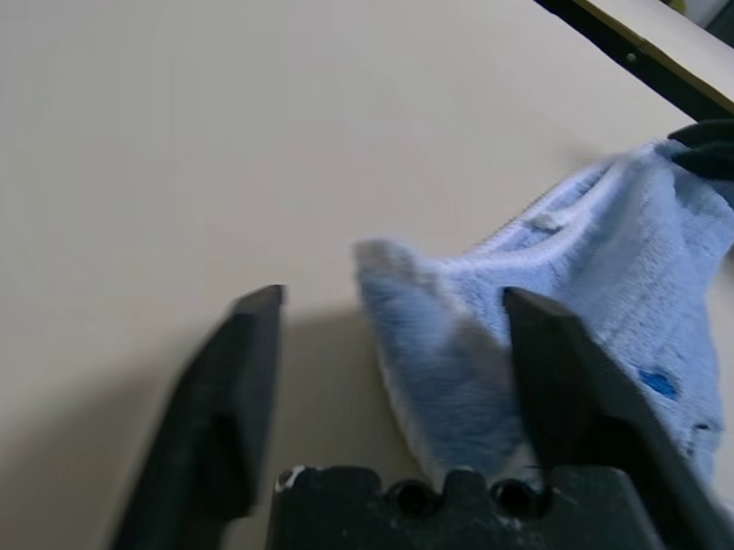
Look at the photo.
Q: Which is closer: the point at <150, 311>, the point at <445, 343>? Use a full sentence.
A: From the camera's viewpoint, the closer of the point at <150, 311> and the point at <445, 343> is the point at <445, 343>.
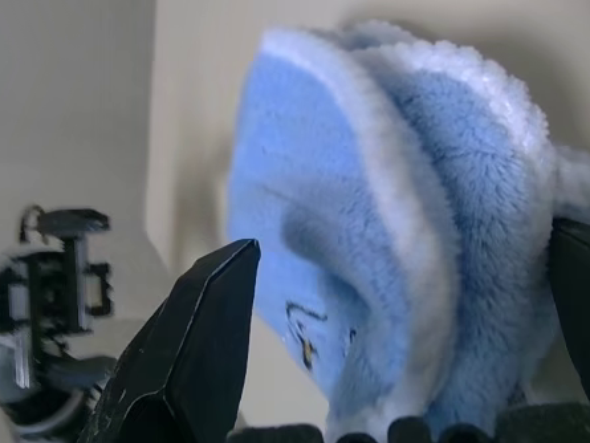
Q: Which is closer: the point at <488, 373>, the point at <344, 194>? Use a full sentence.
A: From the camera's viewpoint, the closer of the point at <488, 373> and the point at <344, 194> is the point at <488, 373>.
